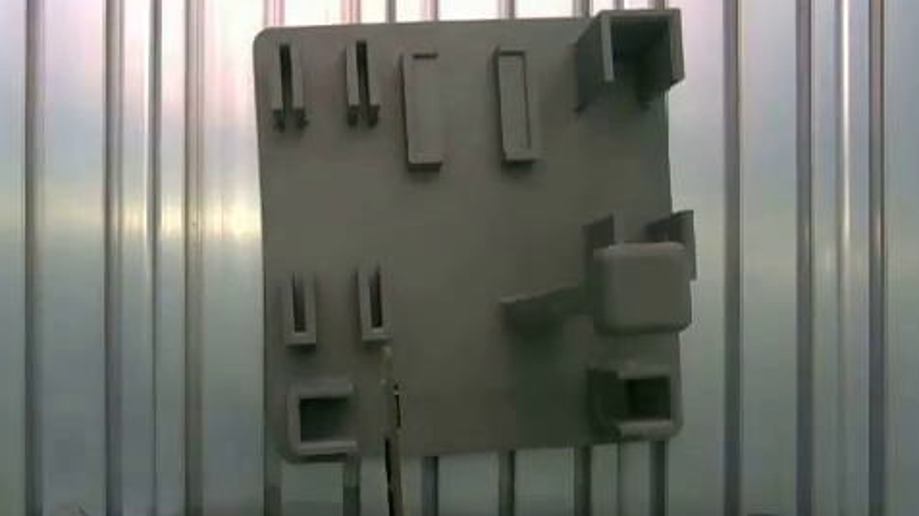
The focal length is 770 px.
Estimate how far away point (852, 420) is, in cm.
39.7
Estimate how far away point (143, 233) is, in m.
0.382
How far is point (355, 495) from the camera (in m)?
0.387
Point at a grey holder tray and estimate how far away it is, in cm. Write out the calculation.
Location: (471, 214)
Endpoints: (264, 246), (691, 224)
Apparent span = √((691 − 264)² + (246 − 224)²) = 428 px
Actual span ≈ 20.1 cm
Distance from the camera = focal length × actual span / apparent span = 770 × 20.1 / 428 = 36.2 cm
